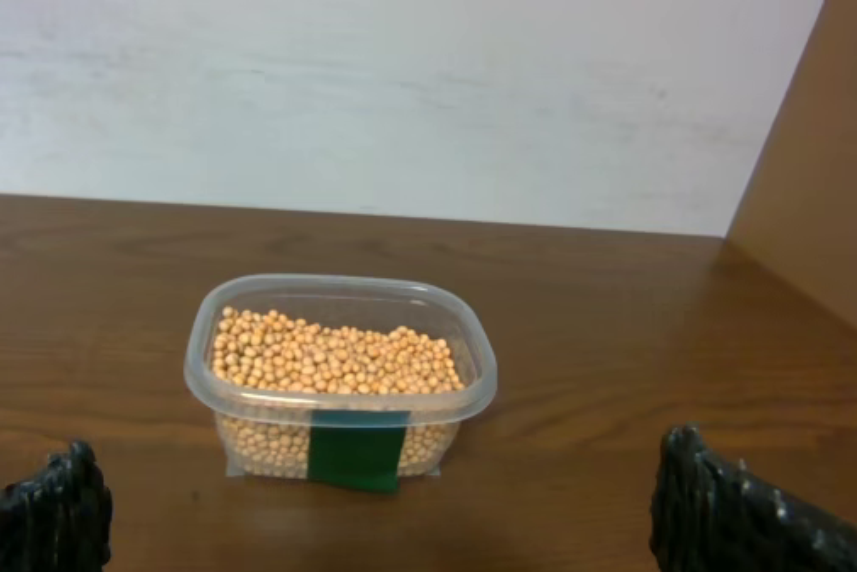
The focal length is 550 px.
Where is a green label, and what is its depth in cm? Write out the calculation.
Pixel: (357, 438)
Edge pixels: (311, 445), (399, 453)
Size in the image = √((399 − 311)² + (453 − 445)²) = 88 px
Actual size ≈ 4.5 cm
Distance = focal length × actual size ÷ size in the image = 550 × 4.5 ÷ 88 = 28.1 cm
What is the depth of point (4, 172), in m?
0.557
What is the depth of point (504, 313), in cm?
47.8
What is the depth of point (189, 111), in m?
0.548
